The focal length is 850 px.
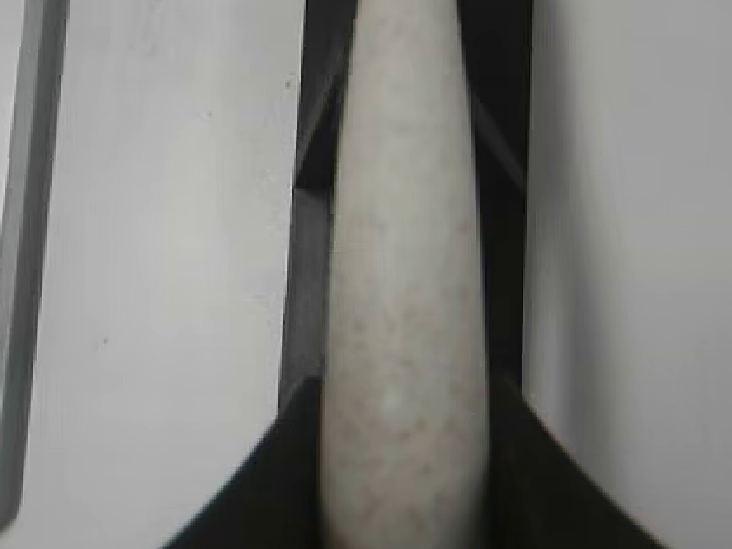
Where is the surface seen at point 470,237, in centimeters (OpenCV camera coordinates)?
(1.2, -0.4, 9.8)

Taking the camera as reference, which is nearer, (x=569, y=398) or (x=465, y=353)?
(x=465, y=353)

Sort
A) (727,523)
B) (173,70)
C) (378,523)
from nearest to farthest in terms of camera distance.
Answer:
(378,523)
(727,523)
(173,70)

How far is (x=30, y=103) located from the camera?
0.965 feet

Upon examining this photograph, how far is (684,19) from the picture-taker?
0.952ft

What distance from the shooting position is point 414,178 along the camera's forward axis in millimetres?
96

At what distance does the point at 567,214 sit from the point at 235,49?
0.13 metres

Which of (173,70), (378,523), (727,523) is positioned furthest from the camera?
(173,70)

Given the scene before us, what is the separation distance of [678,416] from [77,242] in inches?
8.23

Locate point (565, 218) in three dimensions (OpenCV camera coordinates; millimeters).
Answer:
(68, -19, 286)

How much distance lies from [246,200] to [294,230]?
2.1 centimetres

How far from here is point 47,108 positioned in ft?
0.98

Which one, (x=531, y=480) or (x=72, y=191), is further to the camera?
(x=72, y=191)

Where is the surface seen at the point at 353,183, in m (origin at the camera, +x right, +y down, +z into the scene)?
(-0.001, -0.011, 0.099)

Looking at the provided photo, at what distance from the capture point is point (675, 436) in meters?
0.28

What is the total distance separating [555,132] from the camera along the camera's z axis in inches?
11.39

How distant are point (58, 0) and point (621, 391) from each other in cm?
23.2

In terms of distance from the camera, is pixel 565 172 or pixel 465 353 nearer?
pixel 465 353

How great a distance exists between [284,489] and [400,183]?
35 mm

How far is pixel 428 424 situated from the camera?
88 mm

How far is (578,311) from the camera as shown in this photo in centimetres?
28.3

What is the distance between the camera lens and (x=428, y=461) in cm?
8.6
